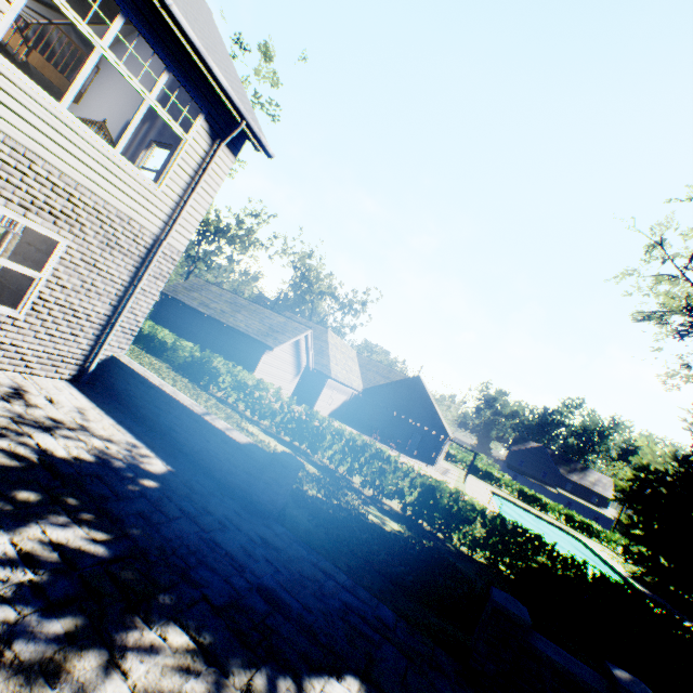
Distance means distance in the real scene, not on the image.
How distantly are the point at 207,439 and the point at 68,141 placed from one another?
5490 millimetres

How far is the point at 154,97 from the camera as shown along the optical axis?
6480 millimetres

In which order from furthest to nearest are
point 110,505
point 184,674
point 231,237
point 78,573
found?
point 231,237 > point 110,505 > point 78,573 > point 184,674

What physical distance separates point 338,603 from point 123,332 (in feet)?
22.6

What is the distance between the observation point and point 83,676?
2311mm

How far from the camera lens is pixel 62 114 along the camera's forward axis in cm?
550

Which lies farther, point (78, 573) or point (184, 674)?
point (78, 573)

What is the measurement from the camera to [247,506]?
18.7 ft

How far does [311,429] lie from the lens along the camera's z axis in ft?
49.0

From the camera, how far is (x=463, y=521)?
13.0 metres

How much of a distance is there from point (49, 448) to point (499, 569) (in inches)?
514

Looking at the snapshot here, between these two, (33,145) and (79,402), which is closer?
(33,145)

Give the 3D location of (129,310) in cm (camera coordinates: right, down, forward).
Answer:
(-478, -80, 763)

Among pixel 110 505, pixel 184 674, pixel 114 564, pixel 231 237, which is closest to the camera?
pixel 184 674

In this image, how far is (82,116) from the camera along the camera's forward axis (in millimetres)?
11102

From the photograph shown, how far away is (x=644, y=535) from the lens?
16.2 meters

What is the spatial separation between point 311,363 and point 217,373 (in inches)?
339

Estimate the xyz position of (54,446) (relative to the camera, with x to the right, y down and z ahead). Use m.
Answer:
(-3.93, 1.35, 4.67)

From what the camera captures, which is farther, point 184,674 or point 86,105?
point 86,105

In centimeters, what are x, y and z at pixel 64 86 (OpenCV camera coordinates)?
(-891, -823, 1095)

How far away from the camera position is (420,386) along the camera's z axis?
37125 mm

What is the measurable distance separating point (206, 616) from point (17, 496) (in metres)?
2.28

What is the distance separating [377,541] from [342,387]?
25.3 meters
